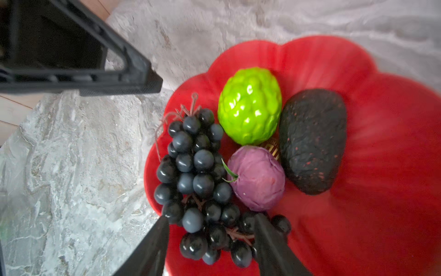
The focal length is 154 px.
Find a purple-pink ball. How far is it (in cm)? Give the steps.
Position in the image: (257, 177)
Edge pixels: (236, 196), (275, 159)
Apparent span = √((275 − 236)² + (196 − 159)²) = 54 px
Physical span ≈ 4.6 cm
Distance from the camera = focal length × physical span ÷ apparent span = 154 × 4.6 ÷ 54 = 13.1 cm
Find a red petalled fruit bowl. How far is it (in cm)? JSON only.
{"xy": [381, 142], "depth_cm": 13.2}
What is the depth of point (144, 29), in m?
0.372
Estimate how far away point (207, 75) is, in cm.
19.1
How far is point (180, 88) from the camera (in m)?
0.197
